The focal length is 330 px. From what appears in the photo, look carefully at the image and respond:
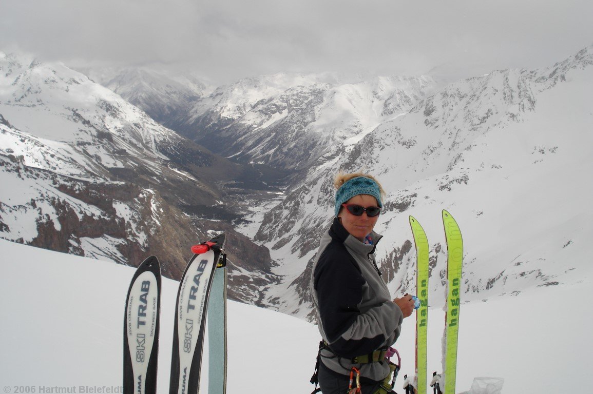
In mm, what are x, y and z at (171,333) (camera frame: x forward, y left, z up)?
(9531, 3576, -3921)

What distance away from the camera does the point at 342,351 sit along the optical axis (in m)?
3.30

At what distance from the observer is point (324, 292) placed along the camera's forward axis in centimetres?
324

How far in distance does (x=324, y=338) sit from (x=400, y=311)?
88cm

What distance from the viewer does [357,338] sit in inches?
128

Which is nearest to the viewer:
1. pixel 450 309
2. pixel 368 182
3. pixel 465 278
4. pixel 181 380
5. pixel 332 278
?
pixel 332 278

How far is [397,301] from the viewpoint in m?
3.80

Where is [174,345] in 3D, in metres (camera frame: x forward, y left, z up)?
(4.64, 1.70, -2.07)

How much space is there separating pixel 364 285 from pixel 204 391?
202 inches

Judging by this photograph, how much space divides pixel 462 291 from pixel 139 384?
6737 cm

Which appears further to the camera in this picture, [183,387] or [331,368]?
[183,387]

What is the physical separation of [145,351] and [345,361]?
2902mm

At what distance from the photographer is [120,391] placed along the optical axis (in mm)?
5770

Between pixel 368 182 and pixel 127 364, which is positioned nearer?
pixel 368 182

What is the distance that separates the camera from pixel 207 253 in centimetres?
486

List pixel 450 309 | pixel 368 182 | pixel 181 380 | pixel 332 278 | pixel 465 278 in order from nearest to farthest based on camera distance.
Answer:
1. pixel 332 278
2. pixel 368 182
3. pixel 181 380
4. pixel 450 309
5. pixel 465 278

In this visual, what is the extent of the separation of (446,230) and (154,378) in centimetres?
565

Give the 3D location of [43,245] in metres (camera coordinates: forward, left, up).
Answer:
(77.38, 58.77, -11.41)

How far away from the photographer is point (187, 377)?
460 centimetres

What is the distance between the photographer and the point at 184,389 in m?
4.61

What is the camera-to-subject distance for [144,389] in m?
4.64

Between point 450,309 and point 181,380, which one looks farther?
point 450,309

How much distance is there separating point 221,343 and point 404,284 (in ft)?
262
